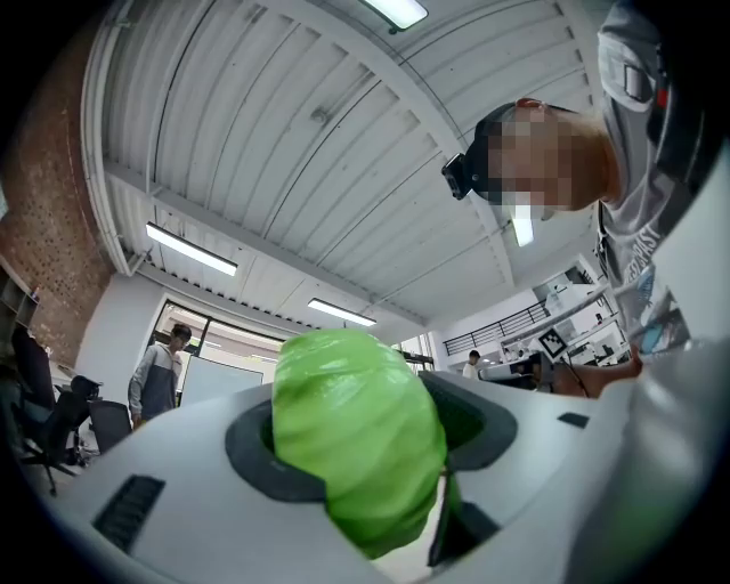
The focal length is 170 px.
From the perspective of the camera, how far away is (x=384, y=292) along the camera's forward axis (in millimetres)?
2802

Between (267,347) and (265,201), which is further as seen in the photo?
(267,347)

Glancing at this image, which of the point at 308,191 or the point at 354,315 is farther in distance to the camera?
the point at 354,315

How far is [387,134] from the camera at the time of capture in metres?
1.06

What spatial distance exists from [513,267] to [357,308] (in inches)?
112.92

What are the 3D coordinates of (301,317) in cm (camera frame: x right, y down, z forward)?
(-135.6, 56.2, 338.7)

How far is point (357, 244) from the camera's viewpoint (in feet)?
6.47

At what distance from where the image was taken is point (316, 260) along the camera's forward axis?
7.015 feet

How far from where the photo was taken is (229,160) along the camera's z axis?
1035 mm

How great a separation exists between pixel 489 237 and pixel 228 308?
14.174 feet

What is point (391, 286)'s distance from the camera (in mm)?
2683

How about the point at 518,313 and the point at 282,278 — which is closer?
the point at 282,278

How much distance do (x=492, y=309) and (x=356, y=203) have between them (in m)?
8.37

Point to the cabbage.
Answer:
(356, 446)

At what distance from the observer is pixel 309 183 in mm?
1346

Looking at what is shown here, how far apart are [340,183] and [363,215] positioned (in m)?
0.40

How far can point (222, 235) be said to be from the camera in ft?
4.70

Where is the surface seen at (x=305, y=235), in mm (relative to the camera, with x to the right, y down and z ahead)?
(-697, -617, 1810)
